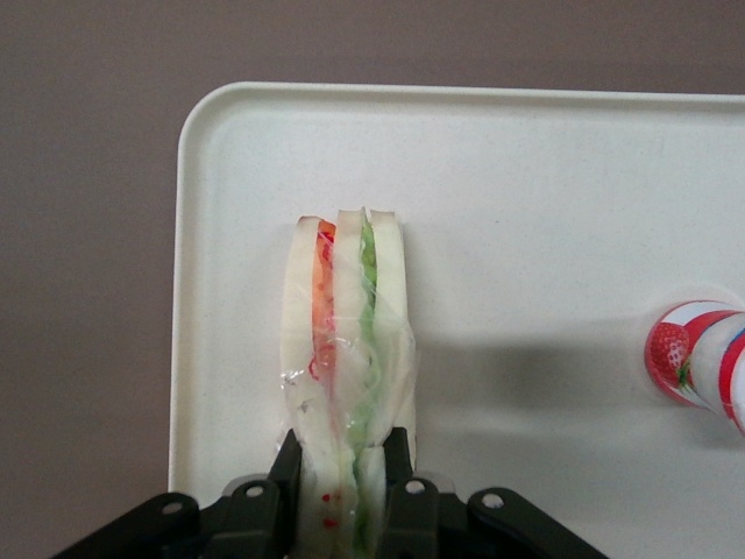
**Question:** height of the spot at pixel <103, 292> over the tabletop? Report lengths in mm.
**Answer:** Its height is 0 millimetres.

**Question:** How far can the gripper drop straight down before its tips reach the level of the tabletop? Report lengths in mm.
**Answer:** The tips are 68 millimetres up.

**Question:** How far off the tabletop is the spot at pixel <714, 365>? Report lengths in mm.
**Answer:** It's 54 millimetres up.

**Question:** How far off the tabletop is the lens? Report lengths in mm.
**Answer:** The camera is at 227 millimetres.

